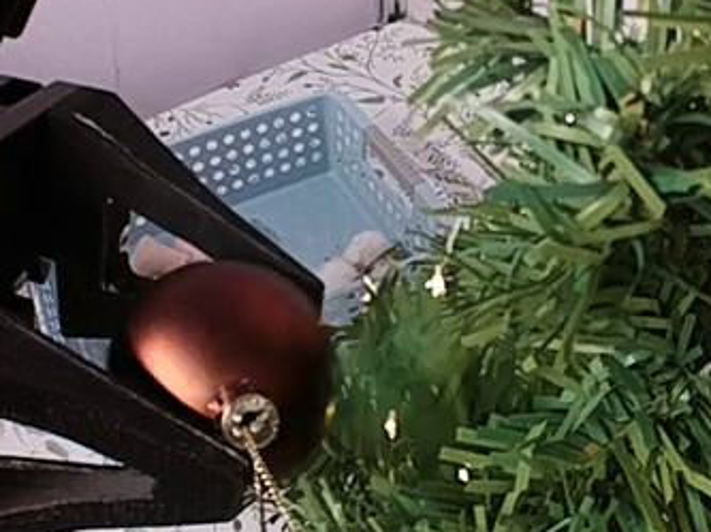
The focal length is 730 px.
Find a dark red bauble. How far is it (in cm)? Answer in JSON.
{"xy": [220, 330], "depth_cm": 12.0}
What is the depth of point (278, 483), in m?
0.12
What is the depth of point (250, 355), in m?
0.12
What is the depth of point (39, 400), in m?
0.10
